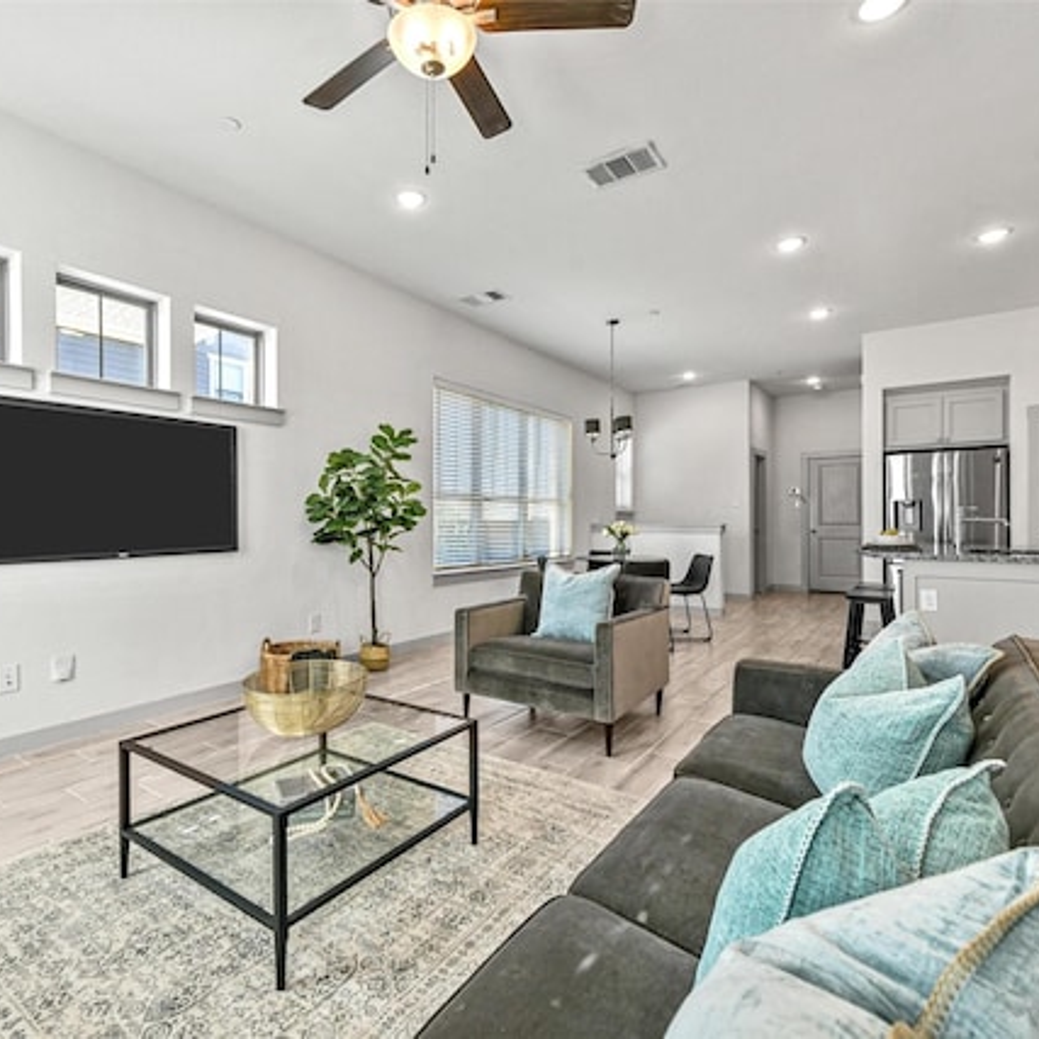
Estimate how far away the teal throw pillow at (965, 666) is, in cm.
165.8
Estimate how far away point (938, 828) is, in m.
0.82
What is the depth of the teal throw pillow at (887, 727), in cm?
131.2
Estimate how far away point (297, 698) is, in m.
1.97
